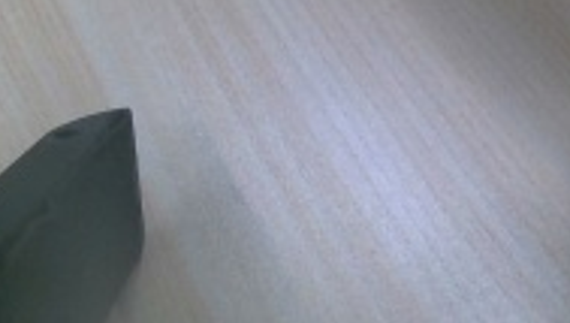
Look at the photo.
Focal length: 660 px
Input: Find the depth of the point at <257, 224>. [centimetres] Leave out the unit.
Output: 10.6
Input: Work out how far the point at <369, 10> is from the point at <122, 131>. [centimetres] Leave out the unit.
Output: 5.8
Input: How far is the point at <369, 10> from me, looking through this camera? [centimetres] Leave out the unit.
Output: 12.2
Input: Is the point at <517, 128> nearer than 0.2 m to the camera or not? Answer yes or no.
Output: Yes.
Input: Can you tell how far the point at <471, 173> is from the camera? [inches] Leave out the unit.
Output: 4.2
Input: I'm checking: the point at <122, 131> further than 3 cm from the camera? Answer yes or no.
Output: Yes.
